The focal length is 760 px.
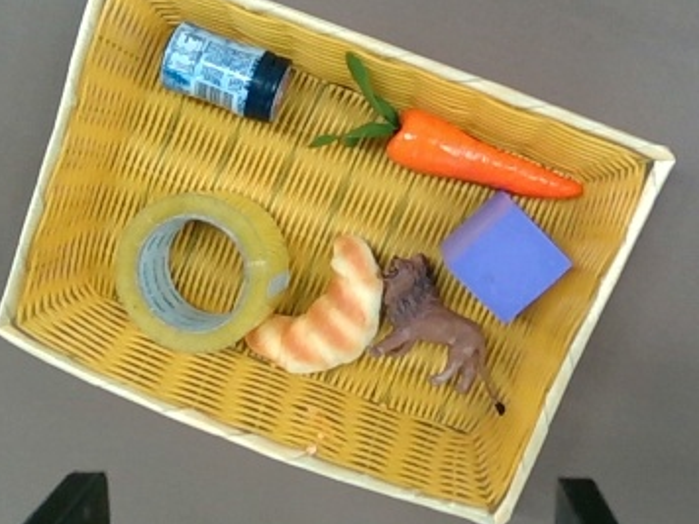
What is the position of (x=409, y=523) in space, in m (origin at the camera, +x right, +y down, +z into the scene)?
(0.049, 0.209, 0.620)

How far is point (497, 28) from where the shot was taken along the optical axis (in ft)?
1.743

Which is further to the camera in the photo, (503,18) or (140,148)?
(140,148)

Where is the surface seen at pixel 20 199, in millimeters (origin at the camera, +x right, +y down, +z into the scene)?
(-250, -49, 588)

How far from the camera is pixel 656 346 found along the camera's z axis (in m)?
0.572

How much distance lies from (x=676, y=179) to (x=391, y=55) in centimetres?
23.5

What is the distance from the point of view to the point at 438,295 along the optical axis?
0.564 meters

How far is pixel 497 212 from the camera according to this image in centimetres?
50.6

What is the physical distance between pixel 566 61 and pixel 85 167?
35.2 centimetres

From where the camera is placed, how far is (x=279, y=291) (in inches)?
21.57

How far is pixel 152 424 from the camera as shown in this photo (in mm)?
619

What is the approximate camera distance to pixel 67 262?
574 millimetres

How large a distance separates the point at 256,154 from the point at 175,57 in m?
0.095

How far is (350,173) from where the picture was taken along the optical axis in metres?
0.559

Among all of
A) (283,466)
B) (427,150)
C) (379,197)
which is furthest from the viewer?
(283,466)

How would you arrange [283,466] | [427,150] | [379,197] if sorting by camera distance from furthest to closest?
[283,466] > [379,197] > [427,150]

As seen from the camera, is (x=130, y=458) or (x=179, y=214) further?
(x=130, y=458)

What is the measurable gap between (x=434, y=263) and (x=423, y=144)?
0.097m

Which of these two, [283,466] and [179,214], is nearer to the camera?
[179,214]

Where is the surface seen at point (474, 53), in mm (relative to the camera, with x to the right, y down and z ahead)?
(90, -150, 536)

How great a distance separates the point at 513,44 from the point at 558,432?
0.982 feet

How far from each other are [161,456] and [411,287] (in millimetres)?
251

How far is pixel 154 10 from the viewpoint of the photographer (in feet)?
1.723
